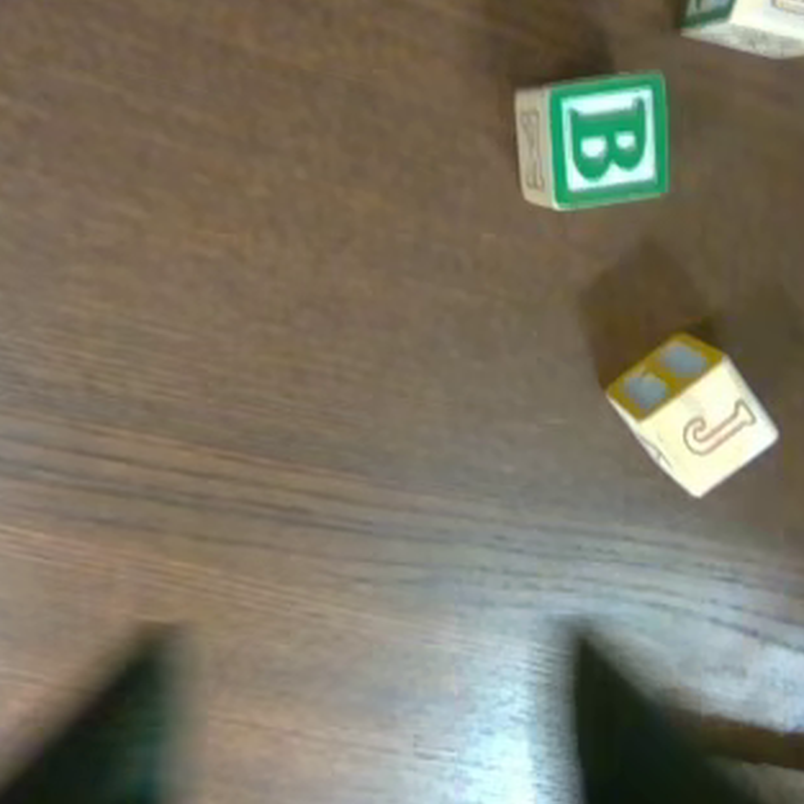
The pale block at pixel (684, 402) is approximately 1.3 in in width.
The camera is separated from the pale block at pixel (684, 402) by 9.0 in.
